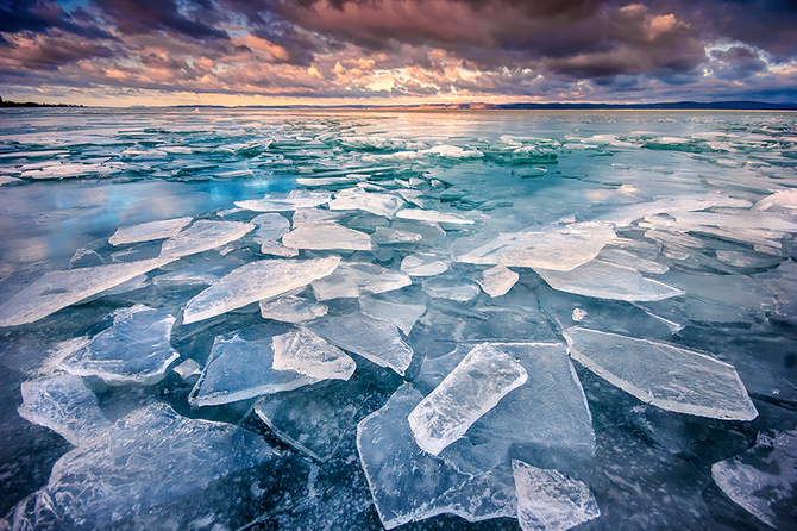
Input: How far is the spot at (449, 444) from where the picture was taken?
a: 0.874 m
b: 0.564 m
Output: a
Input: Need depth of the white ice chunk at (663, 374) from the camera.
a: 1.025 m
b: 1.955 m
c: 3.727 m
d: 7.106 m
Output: a
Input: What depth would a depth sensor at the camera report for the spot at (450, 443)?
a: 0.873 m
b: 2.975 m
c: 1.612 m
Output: a
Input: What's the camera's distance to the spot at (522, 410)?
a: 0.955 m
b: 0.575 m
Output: a
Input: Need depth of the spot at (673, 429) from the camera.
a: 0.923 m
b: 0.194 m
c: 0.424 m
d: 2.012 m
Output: a
